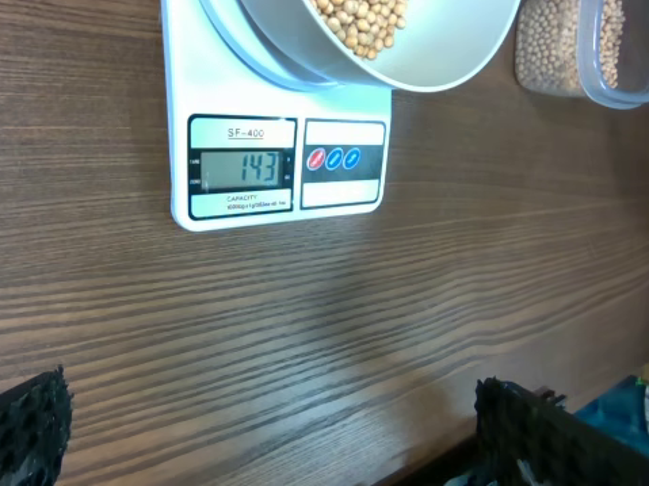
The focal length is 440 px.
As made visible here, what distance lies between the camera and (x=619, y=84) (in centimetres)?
46.7

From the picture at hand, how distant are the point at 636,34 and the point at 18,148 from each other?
1.786 ft

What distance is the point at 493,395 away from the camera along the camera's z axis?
102mm

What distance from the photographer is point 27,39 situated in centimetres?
18.5

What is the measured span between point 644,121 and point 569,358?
33.1cm

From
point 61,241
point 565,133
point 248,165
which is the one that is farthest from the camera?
point 565,133

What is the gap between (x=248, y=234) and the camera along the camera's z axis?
0.887ft

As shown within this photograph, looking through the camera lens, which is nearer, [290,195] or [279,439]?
[290,195]

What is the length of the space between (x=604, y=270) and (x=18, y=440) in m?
0.69

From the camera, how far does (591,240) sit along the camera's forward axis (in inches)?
22.60

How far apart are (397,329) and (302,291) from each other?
0.11m

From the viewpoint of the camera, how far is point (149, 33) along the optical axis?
0.715ft

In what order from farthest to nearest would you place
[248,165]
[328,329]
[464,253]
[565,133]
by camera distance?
1. [565,133]
2. [464,253]
3. [328,329]
4. [248,165]

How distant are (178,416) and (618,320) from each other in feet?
2.15

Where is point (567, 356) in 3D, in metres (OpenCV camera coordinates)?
(0.303, 0.143, 0.578)

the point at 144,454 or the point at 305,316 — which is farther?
the point at 305,316

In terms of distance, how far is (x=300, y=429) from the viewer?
31.8cm

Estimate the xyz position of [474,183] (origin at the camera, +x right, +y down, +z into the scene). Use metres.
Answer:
(0.134, -0.054, 0.408)

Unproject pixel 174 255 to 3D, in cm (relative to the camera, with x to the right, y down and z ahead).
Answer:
(-8.5, 0.7, 24.2)

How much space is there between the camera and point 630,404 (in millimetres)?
807

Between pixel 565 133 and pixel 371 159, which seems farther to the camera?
pixel 565 133

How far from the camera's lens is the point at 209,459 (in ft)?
0.90

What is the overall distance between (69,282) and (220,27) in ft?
0.48
